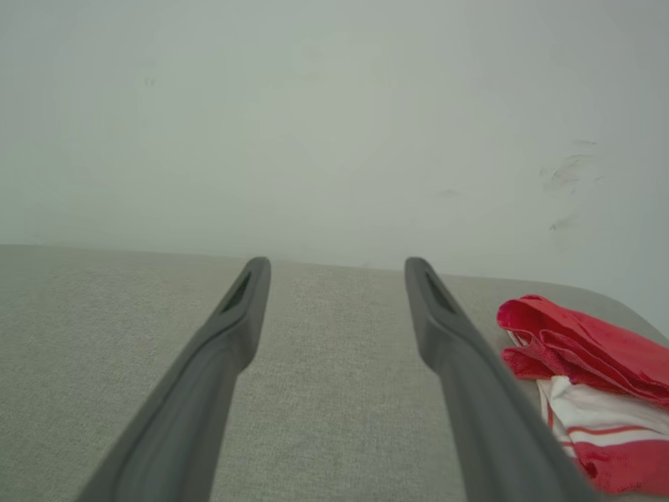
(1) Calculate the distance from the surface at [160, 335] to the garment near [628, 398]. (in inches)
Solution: About 15.9 in.
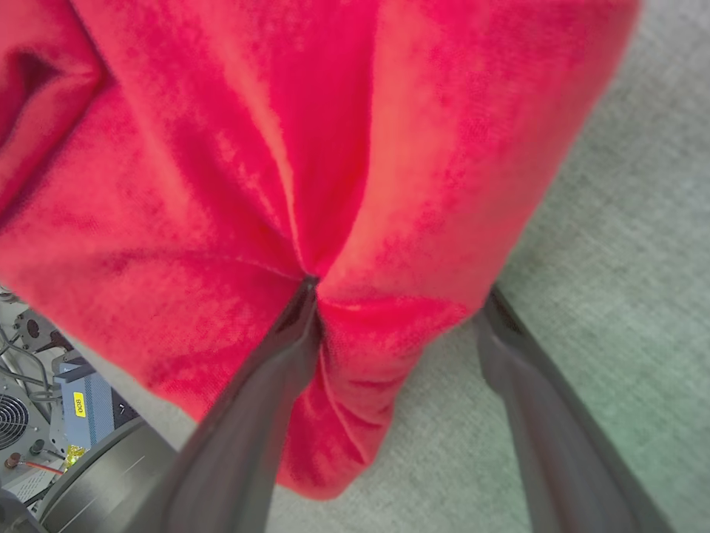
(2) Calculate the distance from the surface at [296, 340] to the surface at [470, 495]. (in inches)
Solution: About 2.4 in.
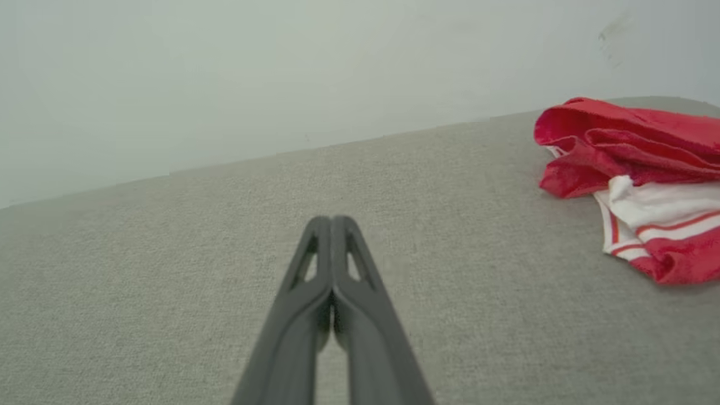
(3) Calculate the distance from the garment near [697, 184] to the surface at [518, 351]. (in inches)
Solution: About 6.5 in.
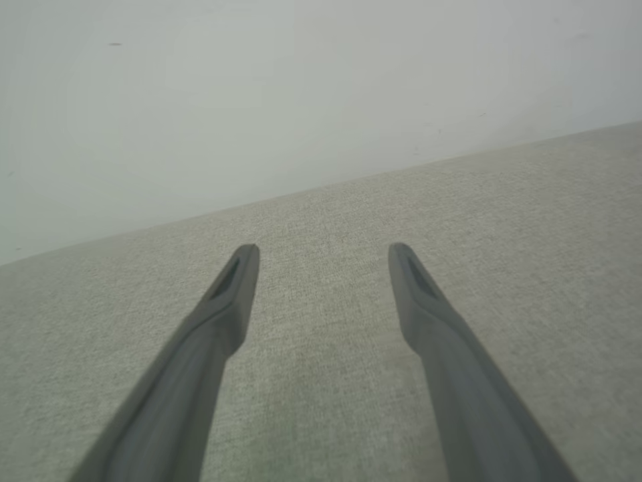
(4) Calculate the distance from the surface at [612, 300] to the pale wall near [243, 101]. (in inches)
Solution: About 17.4 in.
